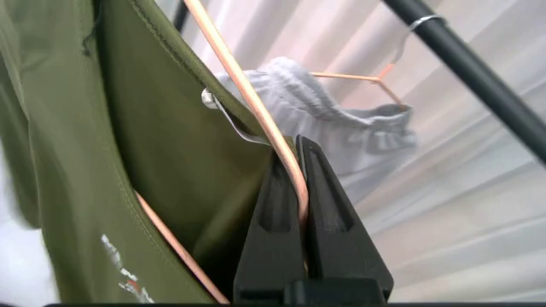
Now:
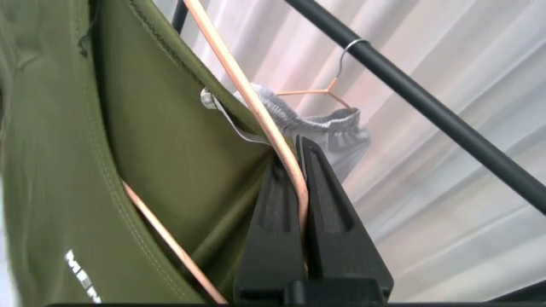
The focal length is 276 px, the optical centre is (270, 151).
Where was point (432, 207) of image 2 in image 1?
[455, 200]
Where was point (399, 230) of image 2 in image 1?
[414, 219]
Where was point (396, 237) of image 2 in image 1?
[409, 225]
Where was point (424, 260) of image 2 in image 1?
[435, 251]
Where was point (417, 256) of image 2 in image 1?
[429, 246]
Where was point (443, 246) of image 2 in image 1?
[458, 239]
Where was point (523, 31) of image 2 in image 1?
out of view
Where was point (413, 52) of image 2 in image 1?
[464, 27]
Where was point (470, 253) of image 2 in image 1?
[486, 250]
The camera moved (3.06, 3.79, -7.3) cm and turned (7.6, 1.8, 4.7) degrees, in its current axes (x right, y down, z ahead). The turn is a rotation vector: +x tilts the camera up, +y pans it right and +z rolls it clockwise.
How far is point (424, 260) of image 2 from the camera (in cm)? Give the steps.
Same point in image 1: (435, 251)
Lens distortion: small
Without the rotation = (435, 251) rotated by (-7.6, -1.8, -4.7) degrees = (442, 278)
Shift in x = 442 − 424 = 18 px
Pixels from centre = 442 − 270 = 172 px
Depth = (focal length × move right − pixels from centre × move ahead) / shift = (276 × 3.06 − 172 × (-7.3)) / 18 = (844.56 − (-1255.6)) / 18 = 2100.16 / 18 = 116.7 cm
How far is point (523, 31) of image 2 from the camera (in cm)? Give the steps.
Same point in image 1: out of view, so can't triangulate
Depth ≈ 78.2 cm
